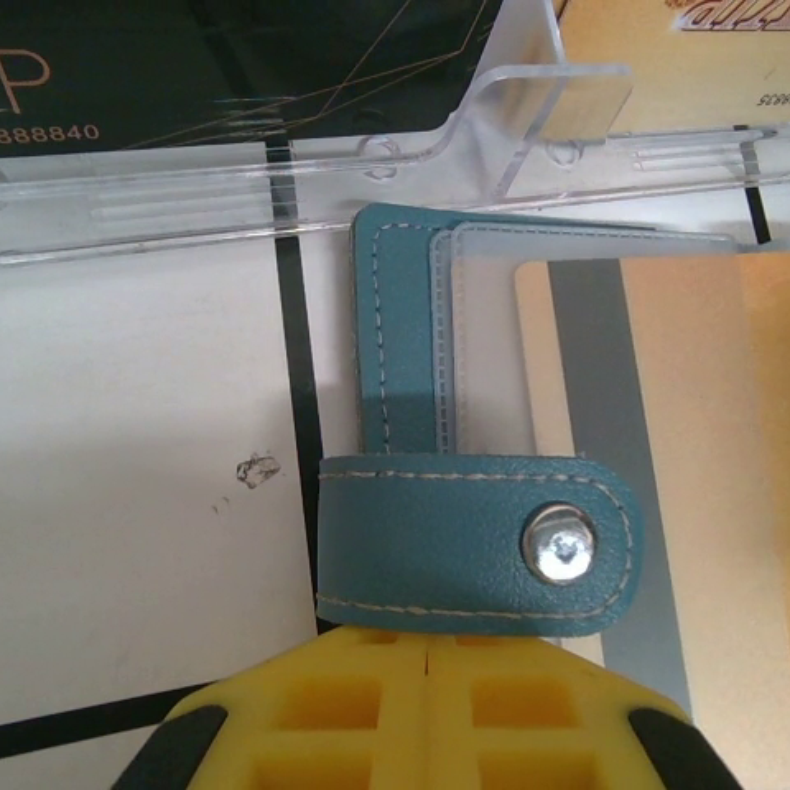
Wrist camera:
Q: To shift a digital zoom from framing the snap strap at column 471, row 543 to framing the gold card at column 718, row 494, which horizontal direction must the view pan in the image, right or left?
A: Right.
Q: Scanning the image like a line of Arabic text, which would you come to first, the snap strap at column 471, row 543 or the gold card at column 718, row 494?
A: The gold card.
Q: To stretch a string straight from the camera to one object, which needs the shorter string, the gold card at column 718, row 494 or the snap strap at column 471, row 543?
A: The snap strap.
